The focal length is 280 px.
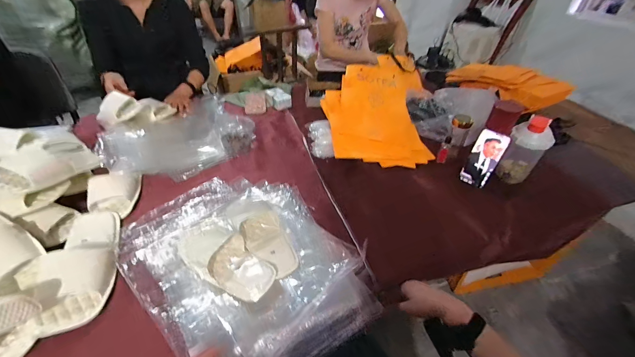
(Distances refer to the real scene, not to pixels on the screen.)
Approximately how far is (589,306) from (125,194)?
78.07 inches

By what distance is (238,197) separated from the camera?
714mm

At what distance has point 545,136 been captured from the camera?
706 mm

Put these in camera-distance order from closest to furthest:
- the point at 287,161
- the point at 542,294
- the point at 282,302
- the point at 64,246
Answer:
the point at 282,302, the point at 64,246, the point at 287,161, the point at 542,294

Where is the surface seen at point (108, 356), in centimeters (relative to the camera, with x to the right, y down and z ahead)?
(-33.8, 28.8, 44.9)

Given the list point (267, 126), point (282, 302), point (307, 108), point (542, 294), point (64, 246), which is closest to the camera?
point (282, 302)

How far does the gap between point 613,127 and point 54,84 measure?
2.468 metres

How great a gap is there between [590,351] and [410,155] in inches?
46.24

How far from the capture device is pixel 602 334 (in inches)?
44.04

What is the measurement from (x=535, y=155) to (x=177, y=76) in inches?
56.17

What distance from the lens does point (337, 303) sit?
1.684 ft

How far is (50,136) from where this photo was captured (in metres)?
0.810

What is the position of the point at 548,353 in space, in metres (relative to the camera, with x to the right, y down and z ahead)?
(1.020, 0.774, 1.227)

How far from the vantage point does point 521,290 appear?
1424mm

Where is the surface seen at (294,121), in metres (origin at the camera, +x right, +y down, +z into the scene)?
(-0.089, -0.219, 1.060)

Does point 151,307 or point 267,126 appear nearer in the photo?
point 151,307

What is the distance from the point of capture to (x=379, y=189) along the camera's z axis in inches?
34.51

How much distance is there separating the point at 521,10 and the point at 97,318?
9.928 feet

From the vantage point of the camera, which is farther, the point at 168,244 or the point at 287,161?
the point at 287,161

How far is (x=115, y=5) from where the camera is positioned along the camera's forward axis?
3.513ft

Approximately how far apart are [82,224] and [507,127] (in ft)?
3.483

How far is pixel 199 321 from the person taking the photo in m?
0.480

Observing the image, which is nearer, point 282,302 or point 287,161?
point 282,302
